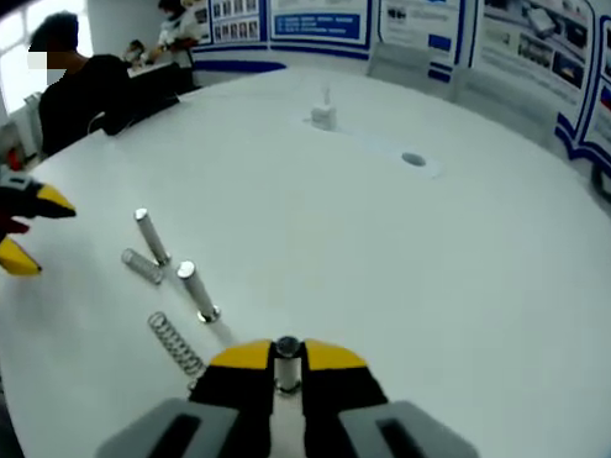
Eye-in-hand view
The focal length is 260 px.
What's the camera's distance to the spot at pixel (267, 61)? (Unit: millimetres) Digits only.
2487

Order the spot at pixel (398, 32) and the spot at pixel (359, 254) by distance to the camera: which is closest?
spot at pixel (359, 254)

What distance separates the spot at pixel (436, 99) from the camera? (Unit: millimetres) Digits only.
716

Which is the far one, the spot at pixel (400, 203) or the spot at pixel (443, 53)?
spot at pixel (443, 53)

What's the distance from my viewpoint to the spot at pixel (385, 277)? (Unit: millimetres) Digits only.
211

